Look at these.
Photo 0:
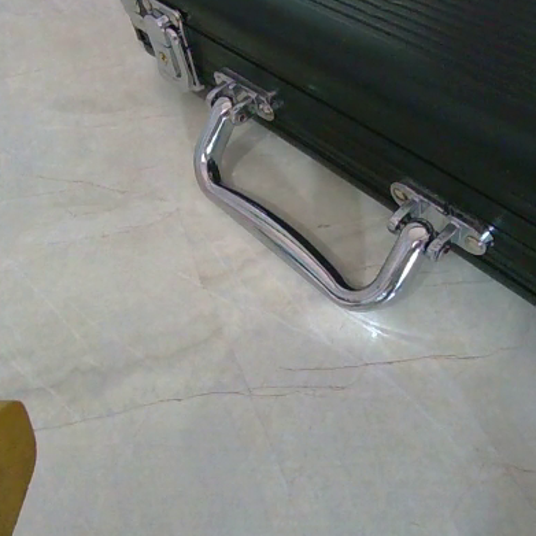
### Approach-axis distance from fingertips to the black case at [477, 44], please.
Approx. 0.095 m.

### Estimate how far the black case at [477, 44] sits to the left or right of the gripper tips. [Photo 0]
Right by 0.052 m.

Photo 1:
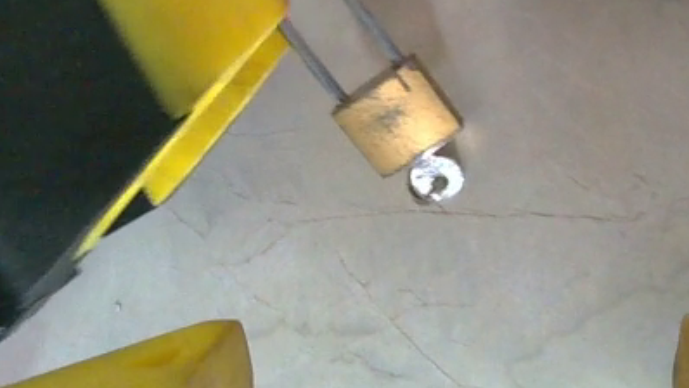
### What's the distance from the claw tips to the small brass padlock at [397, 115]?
Approx. 0.106 m.

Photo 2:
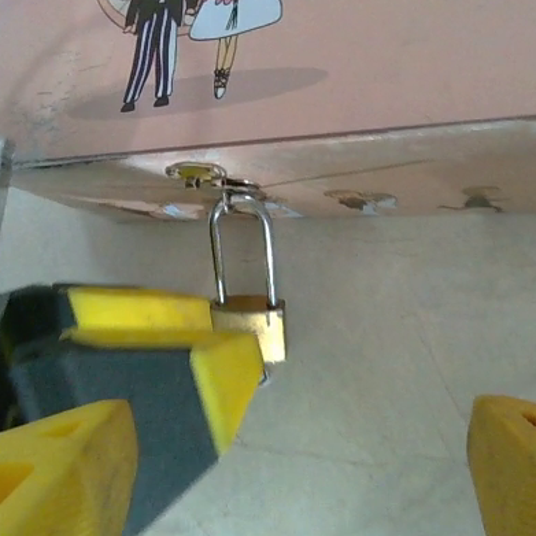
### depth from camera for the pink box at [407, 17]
Approx. 0.146 m.

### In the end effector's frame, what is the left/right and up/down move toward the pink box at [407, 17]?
Right by 0.030 m, up by 0.059 m.

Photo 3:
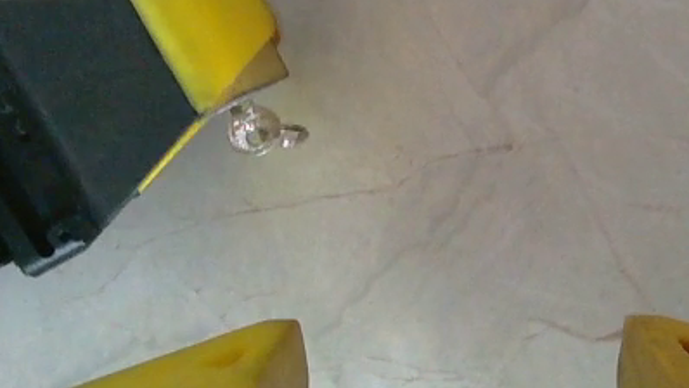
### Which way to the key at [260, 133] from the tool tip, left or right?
Left.

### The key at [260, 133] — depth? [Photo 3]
Approx. 0.218 m.

